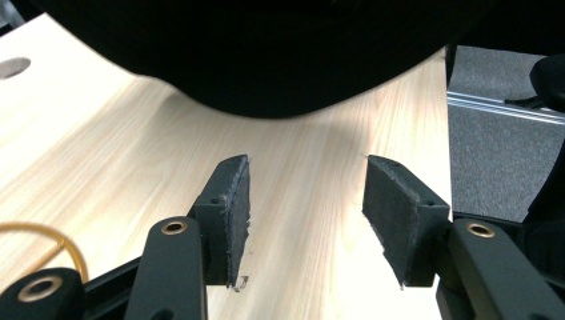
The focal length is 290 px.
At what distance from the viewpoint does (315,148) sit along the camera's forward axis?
10.26 inches

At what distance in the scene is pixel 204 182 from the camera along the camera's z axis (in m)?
0.241

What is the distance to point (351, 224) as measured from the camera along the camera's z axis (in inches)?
8.38

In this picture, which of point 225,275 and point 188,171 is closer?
point 225,275

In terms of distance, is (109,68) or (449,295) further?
(109,68)

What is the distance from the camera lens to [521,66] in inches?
57.36

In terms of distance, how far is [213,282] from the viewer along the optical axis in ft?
0.258

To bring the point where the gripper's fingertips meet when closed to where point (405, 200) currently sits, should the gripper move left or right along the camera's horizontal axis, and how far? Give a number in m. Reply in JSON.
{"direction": "right", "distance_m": 0.023}

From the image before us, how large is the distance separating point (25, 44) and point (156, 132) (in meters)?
0.291

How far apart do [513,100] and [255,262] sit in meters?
1.525

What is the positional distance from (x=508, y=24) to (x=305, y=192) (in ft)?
4.795

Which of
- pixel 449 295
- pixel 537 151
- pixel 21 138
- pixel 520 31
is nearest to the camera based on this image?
pixel 449 295

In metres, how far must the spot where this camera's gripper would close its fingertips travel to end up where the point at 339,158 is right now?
0.146

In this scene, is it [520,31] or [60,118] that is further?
[520,31]

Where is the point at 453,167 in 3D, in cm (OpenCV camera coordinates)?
(63.7, 2.9, 105.9)

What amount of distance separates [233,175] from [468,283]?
65 mm

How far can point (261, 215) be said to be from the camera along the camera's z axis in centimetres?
22.0

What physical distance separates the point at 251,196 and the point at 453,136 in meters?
1.176

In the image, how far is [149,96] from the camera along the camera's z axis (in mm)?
315

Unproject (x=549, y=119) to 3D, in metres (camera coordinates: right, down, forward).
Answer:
(1.123, -0.168, 1.197)

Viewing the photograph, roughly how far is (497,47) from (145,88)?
152.6 centimetres

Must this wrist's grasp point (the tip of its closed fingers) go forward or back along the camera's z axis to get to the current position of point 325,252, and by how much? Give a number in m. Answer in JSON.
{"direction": "forward", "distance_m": 0.088}

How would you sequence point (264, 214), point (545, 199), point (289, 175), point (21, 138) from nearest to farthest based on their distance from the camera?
point (264, 214)
point (289, 175)
point (21, 138)
point (545, 199)

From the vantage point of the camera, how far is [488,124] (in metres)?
1.190

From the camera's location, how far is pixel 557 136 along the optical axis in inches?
44.79

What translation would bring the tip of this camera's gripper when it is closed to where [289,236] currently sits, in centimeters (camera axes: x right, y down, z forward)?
(-0.4, 4.9, 9.6)

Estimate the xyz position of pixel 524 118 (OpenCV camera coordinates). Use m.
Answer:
(1.029, -0.175, 1.209)
